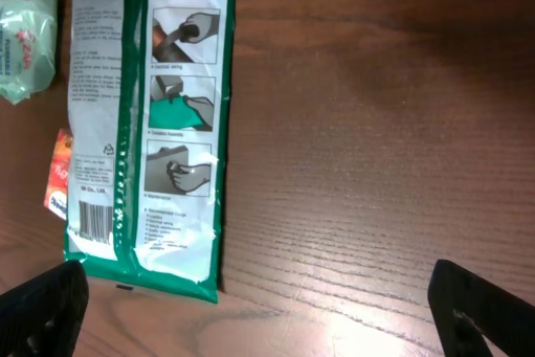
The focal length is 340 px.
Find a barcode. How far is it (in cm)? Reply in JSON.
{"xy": [94, 214], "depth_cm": 26.6}
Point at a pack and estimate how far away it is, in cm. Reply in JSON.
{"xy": [153, 26], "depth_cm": 24.4}
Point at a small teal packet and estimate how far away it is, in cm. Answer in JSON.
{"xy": [20, 22], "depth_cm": 30.3}
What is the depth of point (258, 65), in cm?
23.1
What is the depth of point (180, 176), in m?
0.249
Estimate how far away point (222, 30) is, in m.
0.234
